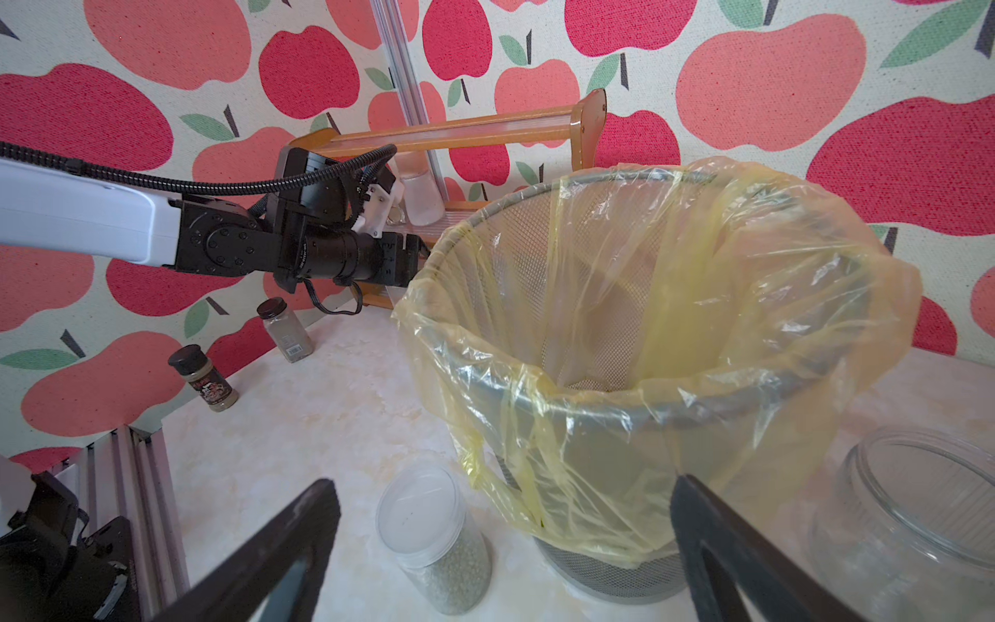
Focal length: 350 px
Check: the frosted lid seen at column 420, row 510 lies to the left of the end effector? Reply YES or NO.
YES
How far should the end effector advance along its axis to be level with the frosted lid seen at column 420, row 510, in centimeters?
10.5
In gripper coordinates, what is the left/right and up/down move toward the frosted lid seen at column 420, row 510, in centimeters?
left 6.2, then down 16.0
